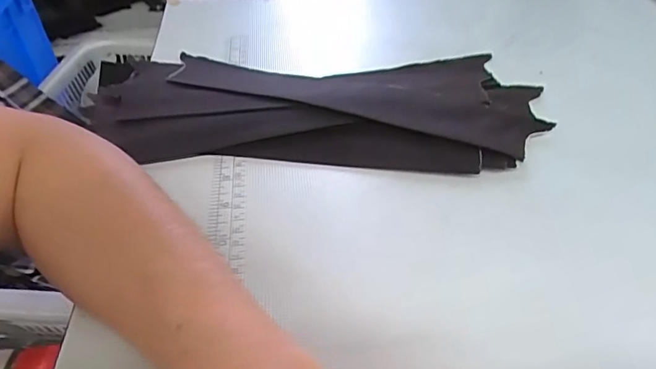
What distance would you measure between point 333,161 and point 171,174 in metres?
0.111

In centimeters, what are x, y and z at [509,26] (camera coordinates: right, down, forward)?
(22.6, -19.6, 58.9)

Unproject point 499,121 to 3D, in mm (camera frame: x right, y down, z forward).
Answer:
(128, -47, 351)

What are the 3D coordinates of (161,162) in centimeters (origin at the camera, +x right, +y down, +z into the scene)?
(-11.4, -1.5, 32.4)

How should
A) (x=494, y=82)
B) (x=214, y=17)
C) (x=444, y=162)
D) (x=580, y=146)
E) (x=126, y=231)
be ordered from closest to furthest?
(x=126, y=231) < (x=444, y=162) < (x=580, y=146) < (x=494, y=82) < (x=214, y=17)

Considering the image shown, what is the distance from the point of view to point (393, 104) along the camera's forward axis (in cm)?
35.0

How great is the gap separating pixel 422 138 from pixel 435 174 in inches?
1.04

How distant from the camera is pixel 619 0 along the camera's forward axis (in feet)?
1.761

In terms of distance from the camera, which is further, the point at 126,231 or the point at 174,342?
the point at 126,231

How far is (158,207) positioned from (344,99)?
0.175m

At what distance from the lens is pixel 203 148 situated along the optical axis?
0.333 meters

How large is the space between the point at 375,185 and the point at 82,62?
57.4cm

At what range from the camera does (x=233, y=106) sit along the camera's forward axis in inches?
14.06

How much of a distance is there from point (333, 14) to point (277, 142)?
1.013 feet

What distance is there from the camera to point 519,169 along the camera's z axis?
32.5 centimetres

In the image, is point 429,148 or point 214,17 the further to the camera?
point 214,17

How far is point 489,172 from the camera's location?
32.2 cm

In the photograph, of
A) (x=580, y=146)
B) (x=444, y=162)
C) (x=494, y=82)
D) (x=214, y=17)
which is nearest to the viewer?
(x=444, y=162)

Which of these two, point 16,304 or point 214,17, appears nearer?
point 16,304

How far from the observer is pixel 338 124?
340 millimetres

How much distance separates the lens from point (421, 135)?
32.6cm

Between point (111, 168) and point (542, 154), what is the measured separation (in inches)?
11.17

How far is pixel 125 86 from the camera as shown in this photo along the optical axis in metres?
0.375
